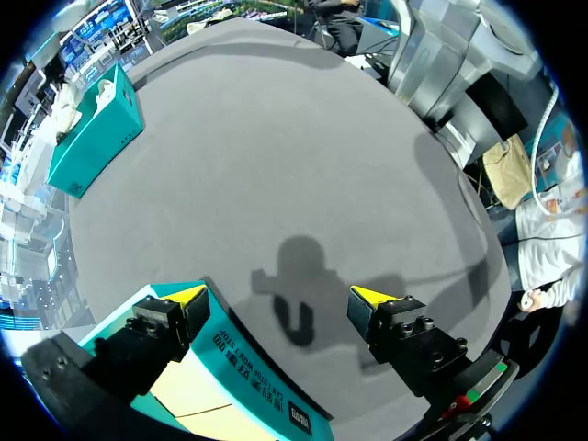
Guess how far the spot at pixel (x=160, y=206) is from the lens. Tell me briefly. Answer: Looking through the camera, the spot at pixel (x=160, y=206) is about 31.0 cm away.
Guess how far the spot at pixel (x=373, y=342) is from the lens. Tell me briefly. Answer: Looking through the camera, the spot at pixel (x=373, y=342) is about 7.2 cm away.
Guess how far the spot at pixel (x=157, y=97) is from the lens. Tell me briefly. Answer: Looking through the camera, the spot at pixel (x=157, y=97) is about 38.8 cm away.
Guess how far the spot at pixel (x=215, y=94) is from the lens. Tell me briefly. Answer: Looking through the camera, the spot at pixel (x=215, y=94) is about 38.0 cm away.
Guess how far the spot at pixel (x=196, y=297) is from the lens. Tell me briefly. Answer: Looking through the camera, the spot at pixel (x=196, y=297) is about 8.6 cm away.
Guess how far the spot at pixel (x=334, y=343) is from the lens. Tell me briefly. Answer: Looking through the camera, the spot at pixel (x=334, y=343) is about 26.0 cm away.
